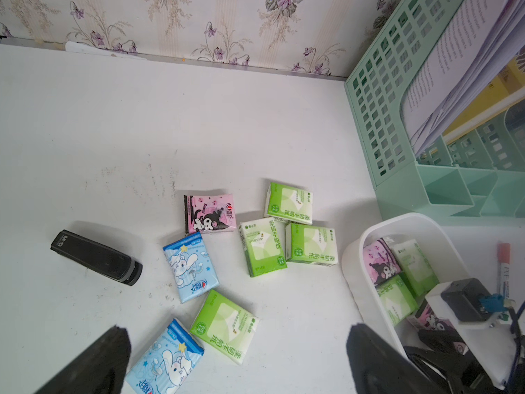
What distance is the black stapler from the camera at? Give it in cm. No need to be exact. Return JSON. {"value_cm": 28}
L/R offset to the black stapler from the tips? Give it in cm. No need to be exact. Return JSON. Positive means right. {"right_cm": -17}
